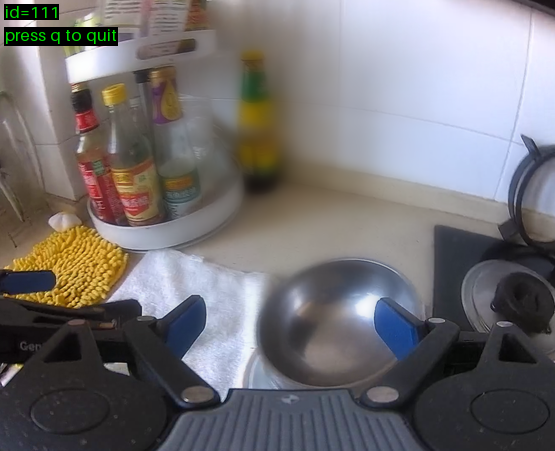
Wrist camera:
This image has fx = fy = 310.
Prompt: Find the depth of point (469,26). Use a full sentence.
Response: Seen from the camera, point (469,26) lies at a depth of 35.5 centimeters.

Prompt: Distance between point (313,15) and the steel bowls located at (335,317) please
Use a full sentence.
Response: Going straight from point (313,15) to the steel bowls located at (335,317) covers 47.9 centimeters.

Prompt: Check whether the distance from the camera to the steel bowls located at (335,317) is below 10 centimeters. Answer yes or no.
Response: No.

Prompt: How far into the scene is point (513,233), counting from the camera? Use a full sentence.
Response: In this image, the depth of point (513,233) is roughly 44.0 centimeters.

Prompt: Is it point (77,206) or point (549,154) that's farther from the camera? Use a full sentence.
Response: Between point (77,206) and point (549,154), the greater distance from the camera belongs to point (77,206).

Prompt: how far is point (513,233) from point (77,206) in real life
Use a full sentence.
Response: The real-world distance between point (77,206) and point (513,233) is approximately 82.1 centimeters.

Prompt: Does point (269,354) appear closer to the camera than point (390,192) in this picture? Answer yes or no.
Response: Yes.

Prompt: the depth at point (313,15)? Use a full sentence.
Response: The camera sees point (313,15) at a depth of 44.7 centimeters.

